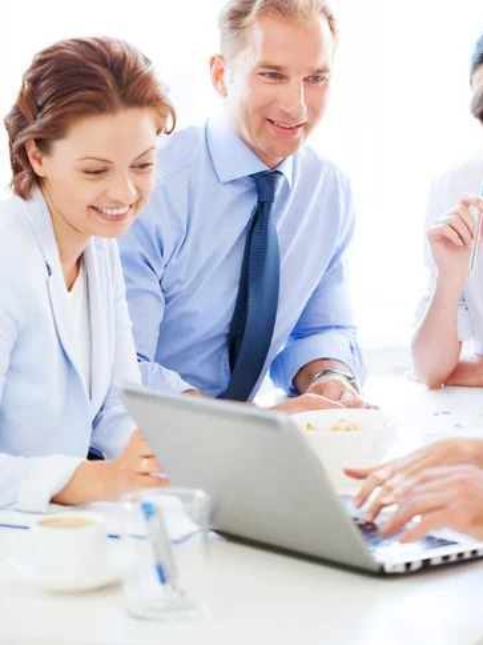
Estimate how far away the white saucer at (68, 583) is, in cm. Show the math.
Edge pixels: (0, 574), (120, 577)
Real size ≈ 13.6 cm
Apparent size = √((120 − 0)² + (577 − 574)²) = 120 px
Focal length ≈ 1120 px
Distance from the camera = focal length × real size ÷ apparent size = 1120 × 13.6 ÷ 120 = 126.9 cm
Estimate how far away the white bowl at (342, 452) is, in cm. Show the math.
Edge pixels: (296, 425), (393, 425)
Real size ≈ 14.6 cm
Apparent size = 393 − 296 = 97 px
Distance from the camera = focal length × real size ÷ apparent size = 1120 × 14.6 ÷ 97 = 168.6 cm
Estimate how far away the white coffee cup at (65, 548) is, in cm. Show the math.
Edge pixels: (69, 514), (69, 589)
Real size ≈ 8.4 cm
Apparent size = 589 − 514 = 75 px
Distance from the camera = focal length × real size ÷ apparent size = 1120 × 8.4 ÷ 75 = 125.4 cm
